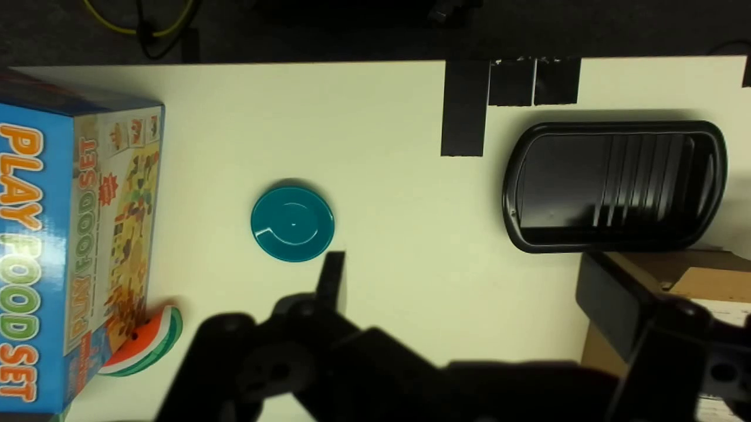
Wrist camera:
Would choosing the watermelon be an error if the request was for whichever of the watermelon and the flat teal disc is further right in the image? -> yes
From a fixed spot the same distance from both, which of the watermelon or the black tray at (563, 181) would need more zoom to fill the frame? -> the watermelon
Supposing the image were spun a quarter turn twice, would the flat teal disc lie to the left or right of the watermelon? -> left
If the image were displayed upside down on a monitor, which of the flat teal disc or the watermelon would a viewer see further up the screen? -> the watermelon
If I push the black tray at (563, 181) from its left side, will it move away from the centre or toward the centre of the photo? -> away from the centre
Bucketing x into two bins where bin 0 is the right half, which does the black tray at (563, 181) fall in, column 0 or column 1? -> column 0
